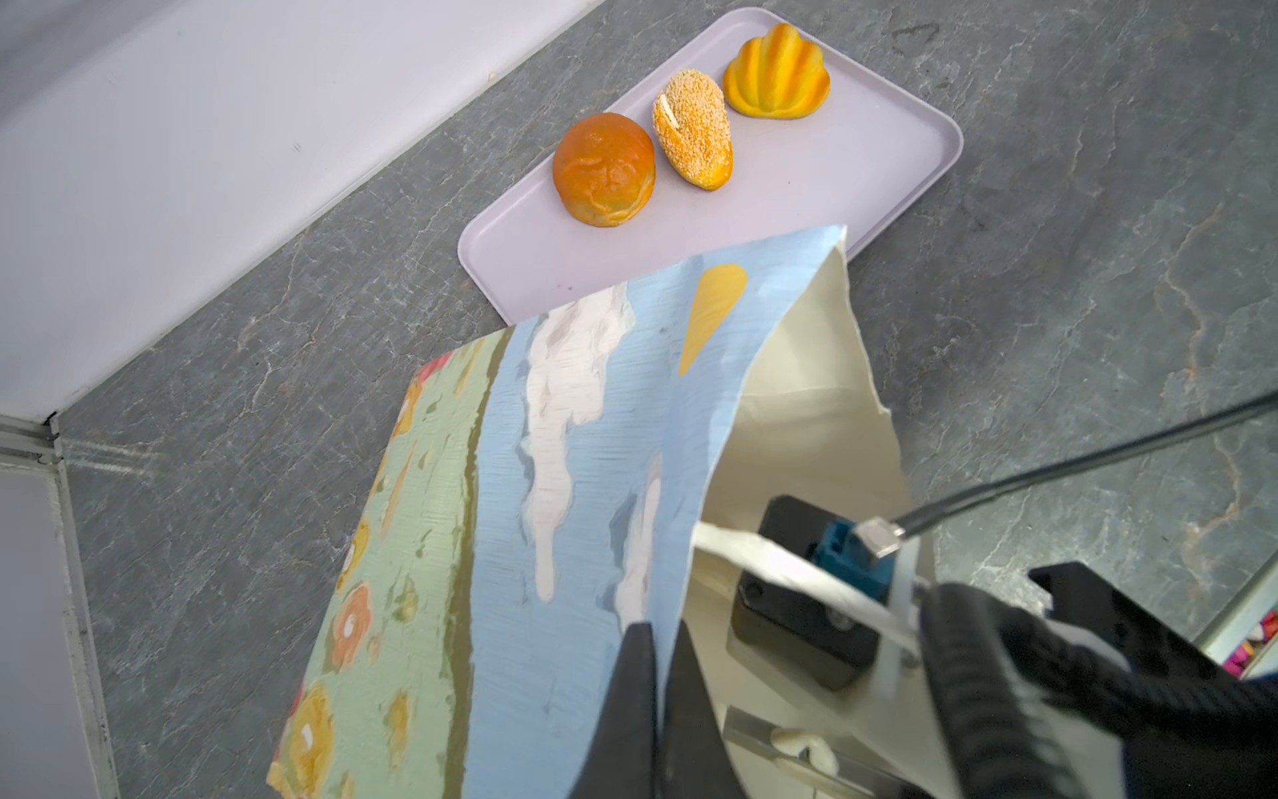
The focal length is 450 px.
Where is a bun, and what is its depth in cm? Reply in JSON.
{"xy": [606, 156], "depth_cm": 37.4}
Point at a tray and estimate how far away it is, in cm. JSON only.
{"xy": [845, 164], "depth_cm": 38.5}
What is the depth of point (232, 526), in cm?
38.0
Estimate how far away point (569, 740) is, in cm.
11.4
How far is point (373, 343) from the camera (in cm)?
41.4
